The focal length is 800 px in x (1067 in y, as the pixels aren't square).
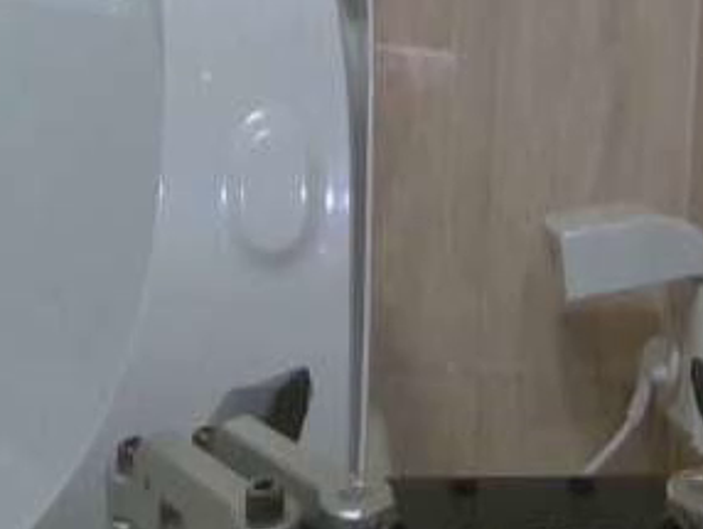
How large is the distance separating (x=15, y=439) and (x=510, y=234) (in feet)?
1.332

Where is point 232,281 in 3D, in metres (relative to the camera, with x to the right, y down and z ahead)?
(-0.045, 0.004, 0.323)

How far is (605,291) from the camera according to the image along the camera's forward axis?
0.580m

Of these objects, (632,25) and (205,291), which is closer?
(205,291)

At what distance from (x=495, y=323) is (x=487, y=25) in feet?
0.624

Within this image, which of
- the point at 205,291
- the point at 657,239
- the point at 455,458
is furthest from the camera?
the point at 455,458

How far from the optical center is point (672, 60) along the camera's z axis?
655mm

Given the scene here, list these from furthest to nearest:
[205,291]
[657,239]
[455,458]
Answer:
[455,458] → [657,239] → [205,291]

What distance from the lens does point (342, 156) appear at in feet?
1.075

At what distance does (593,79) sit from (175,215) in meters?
0.443

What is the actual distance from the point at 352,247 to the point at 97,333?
13.3 cm

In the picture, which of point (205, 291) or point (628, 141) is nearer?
point (205, 291)

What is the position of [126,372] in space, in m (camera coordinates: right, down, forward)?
(-0.084, 0.030, 0.326)

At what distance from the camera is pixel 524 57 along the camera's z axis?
0.665m

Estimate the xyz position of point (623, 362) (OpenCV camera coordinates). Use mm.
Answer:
(230, 63, 661)

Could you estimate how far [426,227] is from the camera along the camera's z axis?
0.675 meters

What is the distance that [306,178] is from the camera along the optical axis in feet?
1.067

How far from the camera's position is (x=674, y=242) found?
0.578 metres

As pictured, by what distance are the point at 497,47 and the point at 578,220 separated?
0.133 metres

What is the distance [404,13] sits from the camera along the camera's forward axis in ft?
2.203

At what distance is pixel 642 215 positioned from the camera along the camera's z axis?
593 mm

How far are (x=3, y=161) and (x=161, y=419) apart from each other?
14.4cm

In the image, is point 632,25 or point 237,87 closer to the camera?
point 237,87
